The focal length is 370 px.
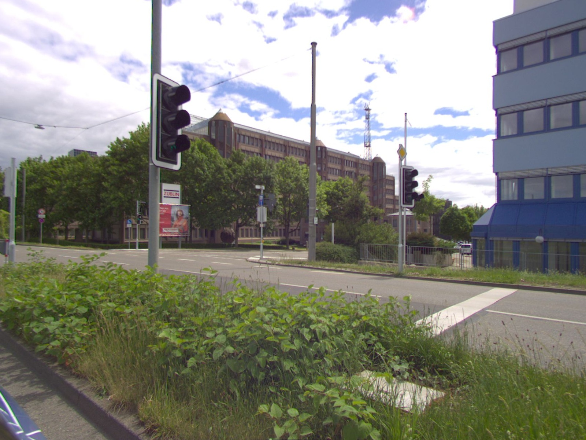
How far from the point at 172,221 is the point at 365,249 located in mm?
23394

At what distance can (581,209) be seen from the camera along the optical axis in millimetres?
18185

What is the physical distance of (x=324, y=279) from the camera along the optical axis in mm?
10946

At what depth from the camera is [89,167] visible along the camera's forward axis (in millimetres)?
44418

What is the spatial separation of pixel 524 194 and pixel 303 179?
105 feet

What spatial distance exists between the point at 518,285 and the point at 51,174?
57.1 m

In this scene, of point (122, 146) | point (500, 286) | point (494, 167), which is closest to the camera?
point (500, 286)

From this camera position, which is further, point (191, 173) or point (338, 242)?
point (191, 173)

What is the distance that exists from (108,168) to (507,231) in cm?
4552

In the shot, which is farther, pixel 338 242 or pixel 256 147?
pixel 256 147

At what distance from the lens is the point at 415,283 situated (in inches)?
402

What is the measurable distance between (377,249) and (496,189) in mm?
7690

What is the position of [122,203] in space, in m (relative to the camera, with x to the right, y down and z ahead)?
(-20.22, -1.86, 43.24)

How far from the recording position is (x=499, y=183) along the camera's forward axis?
2117 cm

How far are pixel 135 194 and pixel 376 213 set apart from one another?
28678 millimetres

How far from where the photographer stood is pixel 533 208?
19.7 m

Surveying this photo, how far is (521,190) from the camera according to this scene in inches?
804

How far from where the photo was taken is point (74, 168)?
47305 millimetres

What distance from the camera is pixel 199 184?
4243cm

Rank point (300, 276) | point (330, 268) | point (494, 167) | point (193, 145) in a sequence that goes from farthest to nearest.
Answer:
point (193, 145) > point (494, 167) > point (330, 268) > point (300, 276)

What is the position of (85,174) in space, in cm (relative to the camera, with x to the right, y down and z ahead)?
(-2600, -556, 4577)

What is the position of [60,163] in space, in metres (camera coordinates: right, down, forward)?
(-32.75, -7.77, 51.52)

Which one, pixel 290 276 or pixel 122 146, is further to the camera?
pixel 122 146
